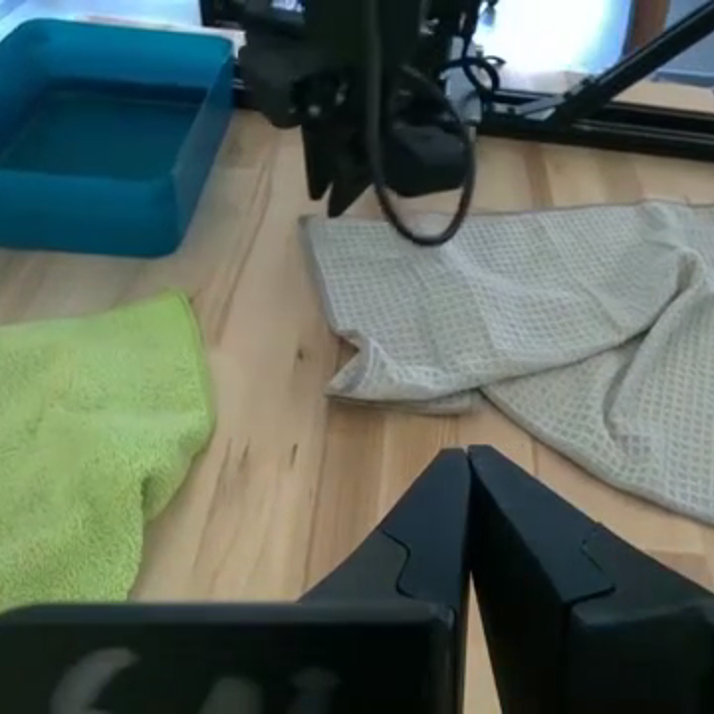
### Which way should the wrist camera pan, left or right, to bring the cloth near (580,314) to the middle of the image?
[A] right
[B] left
[A]

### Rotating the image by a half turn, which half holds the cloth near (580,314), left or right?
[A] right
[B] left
[B]

